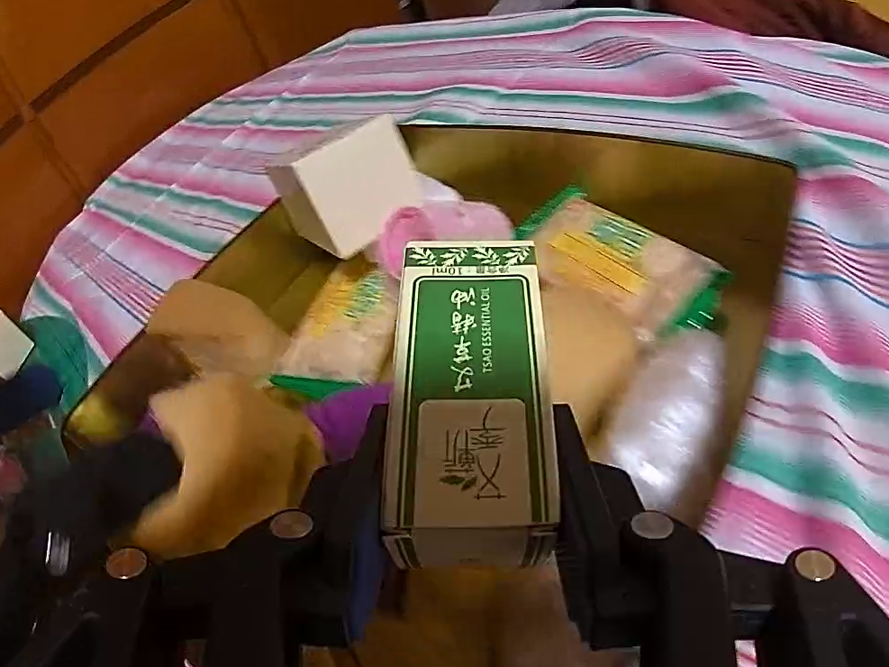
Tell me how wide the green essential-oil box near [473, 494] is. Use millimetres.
Just about 30 millimetres.

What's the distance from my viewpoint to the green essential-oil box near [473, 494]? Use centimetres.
It's about 8.9 centimetres away.

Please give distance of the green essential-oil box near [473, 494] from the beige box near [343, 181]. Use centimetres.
That's roughly 18.1 centimetres.

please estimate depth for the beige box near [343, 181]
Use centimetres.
Somewhere near 24.2 centimetres.

